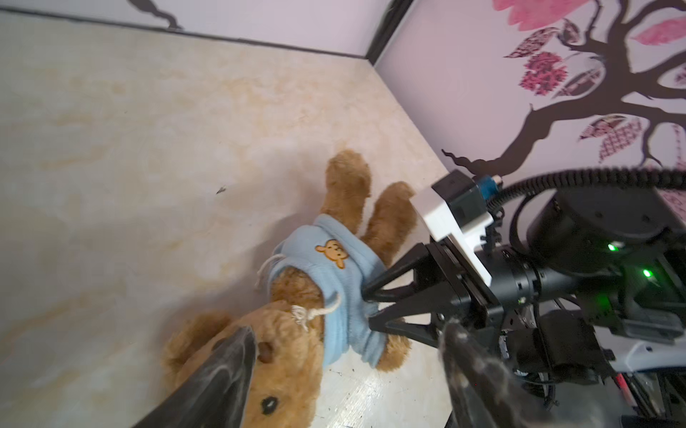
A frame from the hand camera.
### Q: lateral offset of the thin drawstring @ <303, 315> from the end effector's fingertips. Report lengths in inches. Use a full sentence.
Measured left/right from the fingertips, the thin drawstring @ <303, 315> sits 1.4 in left.

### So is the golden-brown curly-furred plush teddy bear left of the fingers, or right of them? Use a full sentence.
Aligning the TCP with the golden-brown curly-furred plush teddy bear requires a shift to the left.

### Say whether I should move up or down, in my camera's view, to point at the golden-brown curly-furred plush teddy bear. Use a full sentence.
In the camera picture, the jaws need to travel toward the golden-brown curly-furred plush teddy bear by going down.

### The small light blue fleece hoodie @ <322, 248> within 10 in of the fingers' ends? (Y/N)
Y

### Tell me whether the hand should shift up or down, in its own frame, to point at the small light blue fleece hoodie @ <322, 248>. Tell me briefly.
Move the gripper down.

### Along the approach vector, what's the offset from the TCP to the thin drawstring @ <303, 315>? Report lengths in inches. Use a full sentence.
Looking down the gripper's axis, the fingertips are behind the thin drawstring @ <303, 315> by 3.2 in.

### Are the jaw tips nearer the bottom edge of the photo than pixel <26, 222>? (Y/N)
Y.

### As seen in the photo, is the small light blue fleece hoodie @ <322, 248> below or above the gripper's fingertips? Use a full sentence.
The small light blue fleece hoodie @ <322, 248> appears above the gripper's fingertips in the photo.

